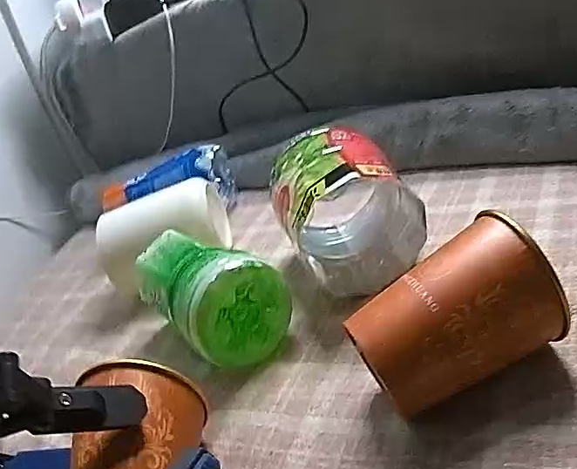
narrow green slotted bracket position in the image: Not in frame
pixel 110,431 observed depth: 216 millimetres
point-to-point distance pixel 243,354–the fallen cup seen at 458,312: 140 millimetres
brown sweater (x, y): Not found
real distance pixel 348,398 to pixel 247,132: 342 millimetres
